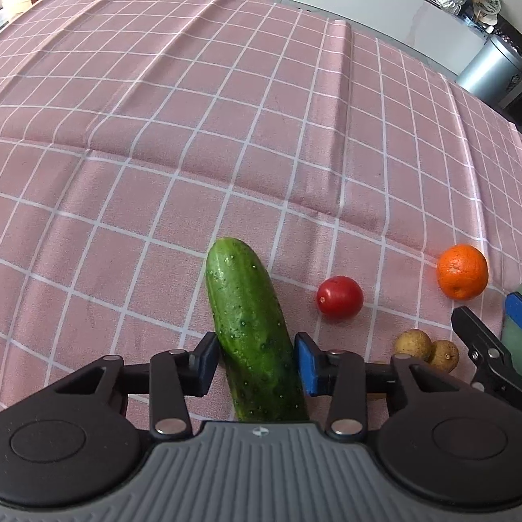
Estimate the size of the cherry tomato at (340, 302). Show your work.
True size ≈ 2.6 cm
Edges: (335, 276), (344, 319)
Size in pixels = √((344 − 335)² + (319 − 276)²) = 44 px
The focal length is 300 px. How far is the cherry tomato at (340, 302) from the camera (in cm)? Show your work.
Distance from the camera = focal length × true size / size in pixels = 300 × 2.6 / 44 = 17.7 cm
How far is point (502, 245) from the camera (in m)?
0.233
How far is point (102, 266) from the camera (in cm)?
16.4
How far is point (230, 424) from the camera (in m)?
0.061
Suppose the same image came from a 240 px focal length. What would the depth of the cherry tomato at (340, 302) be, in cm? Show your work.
Distance from the camera = focal length × true size / size in pixels = 240 × 2.6 / 44 = 14.2 cm
